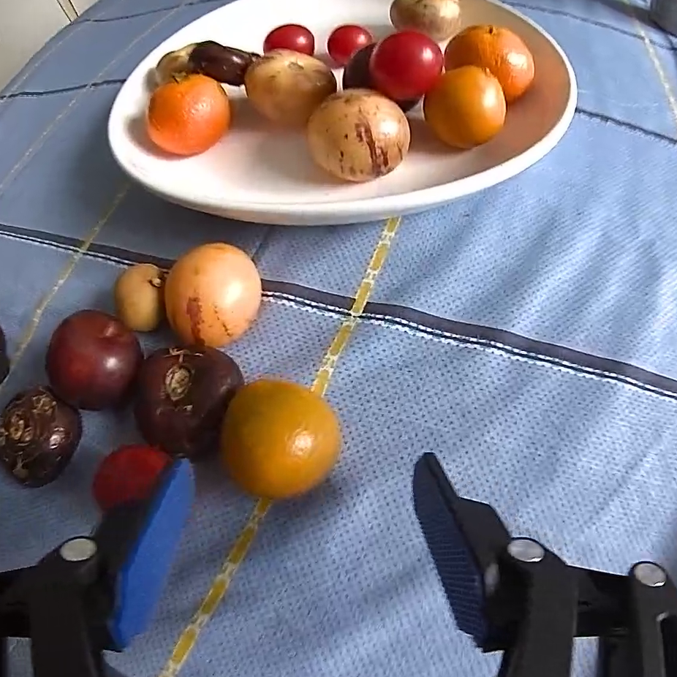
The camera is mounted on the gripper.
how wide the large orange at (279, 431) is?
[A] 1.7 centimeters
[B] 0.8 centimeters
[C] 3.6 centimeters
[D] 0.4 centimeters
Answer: [C]
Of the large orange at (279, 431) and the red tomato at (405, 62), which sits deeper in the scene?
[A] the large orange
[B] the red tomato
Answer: [B]
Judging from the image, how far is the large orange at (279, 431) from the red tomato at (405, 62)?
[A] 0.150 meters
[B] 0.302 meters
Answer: [A]
